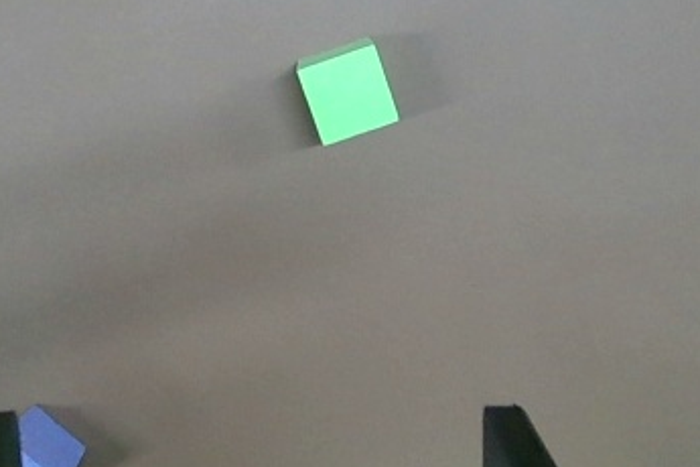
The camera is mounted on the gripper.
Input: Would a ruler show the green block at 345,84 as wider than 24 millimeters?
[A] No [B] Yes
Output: B
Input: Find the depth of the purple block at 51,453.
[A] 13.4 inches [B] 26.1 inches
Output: B
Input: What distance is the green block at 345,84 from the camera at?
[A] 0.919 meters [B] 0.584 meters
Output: B
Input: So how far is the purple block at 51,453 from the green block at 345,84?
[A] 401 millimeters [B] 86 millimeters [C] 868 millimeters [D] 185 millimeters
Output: A
